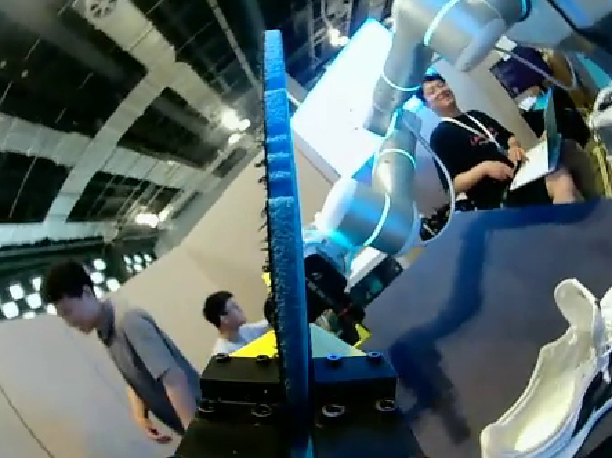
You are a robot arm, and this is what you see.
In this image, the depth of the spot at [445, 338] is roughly 0.54 metres.
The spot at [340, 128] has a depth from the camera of 2.00 metres.
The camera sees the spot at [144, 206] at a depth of 5.83 metres.
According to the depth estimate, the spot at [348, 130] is 1.98 metres from the camera.
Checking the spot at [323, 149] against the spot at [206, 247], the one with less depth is the spot at [323, 149].
